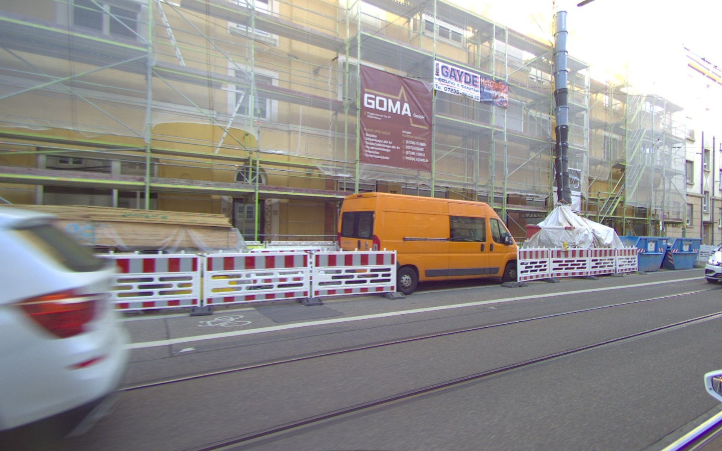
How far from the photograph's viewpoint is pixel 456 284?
420 inches

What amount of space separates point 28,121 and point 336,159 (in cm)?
833

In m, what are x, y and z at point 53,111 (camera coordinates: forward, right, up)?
(9.16, -7.68, 2.79)

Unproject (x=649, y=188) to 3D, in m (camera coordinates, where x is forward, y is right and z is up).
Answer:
(21.84, 16.86, 2.23)

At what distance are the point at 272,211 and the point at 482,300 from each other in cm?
724

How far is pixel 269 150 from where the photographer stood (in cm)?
1215

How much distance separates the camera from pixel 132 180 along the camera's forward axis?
28.2 feet

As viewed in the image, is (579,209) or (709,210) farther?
(709,210)

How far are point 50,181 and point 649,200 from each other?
27.4m

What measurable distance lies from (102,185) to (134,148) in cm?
126

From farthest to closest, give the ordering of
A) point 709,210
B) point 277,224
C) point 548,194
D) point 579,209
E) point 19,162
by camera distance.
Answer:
point 709,210
point 579,209
point 548,194
point 277,224
point 19,162

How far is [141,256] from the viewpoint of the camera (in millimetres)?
2325

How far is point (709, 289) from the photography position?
10.0 metres

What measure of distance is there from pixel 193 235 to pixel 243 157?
364 cm

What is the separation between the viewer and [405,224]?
29.9 ft

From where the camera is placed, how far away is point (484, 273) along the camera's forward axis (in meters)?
10.7

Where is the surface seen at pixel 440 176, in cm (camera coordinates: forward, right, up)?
(1575, 324, 210)

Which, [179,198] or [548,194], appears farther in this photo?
[548,194]

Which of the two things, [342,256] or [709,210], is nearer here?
[342,256]

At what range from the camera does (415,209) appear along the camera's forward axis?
934 cm

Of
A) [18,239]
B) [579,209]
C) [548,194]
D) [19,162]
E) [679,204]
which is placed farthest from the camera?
[679,204]

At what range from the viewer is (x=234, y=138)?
11548mm

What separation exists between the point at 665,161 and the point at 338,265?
24557 millimetres
